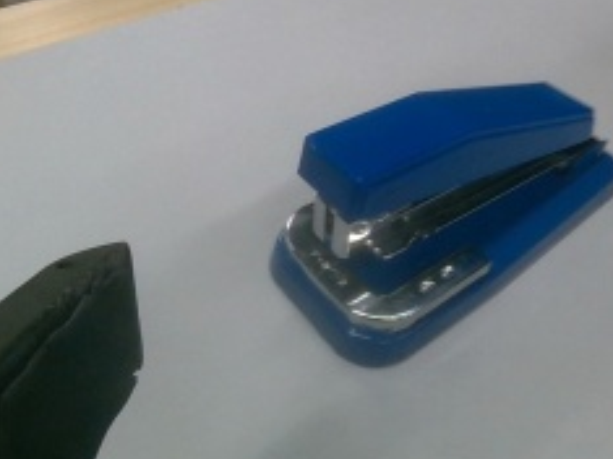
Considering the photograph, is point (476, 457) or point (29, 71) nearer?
point (476, 457)

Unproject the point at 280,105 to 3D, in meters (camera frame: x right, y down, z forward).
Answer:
(-0.011, -0.054, 0.250)

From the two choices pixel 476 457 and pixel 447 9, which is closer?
pixel 476 457

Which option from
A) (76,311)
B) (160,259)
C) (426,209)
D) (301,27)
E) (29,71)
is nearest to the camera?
(76,311)

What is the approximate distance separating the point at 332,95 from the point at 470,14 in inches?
4.46

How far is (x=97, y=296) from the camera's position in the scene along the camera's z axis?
80 millimetres

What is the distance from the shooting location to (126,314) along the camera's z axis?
8.8 cm

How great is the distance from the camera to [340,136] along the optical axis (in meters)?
0.140

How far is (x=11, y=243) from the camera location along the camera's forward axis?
0.195 m

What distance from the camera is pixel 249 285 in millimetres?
183

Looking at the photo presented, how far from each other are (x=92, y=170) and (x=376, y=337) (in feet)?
0.425

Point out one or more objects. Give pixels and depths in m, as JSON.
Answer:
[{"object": "stapler", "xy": [442, 217], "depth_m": 0.168}]

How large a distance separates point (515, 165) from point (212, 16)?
197mm

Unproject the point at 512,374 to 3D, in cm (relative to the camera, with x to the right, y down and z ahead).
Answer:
(6.0, 4.2, 16.1)

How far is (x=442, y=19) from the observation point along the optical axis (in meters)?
0.306

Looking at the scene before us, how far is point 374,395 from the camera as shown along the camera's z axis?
6.16 inches

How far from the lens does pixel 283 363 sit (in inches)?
6.43

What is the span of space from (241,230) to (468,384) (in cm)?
9.1
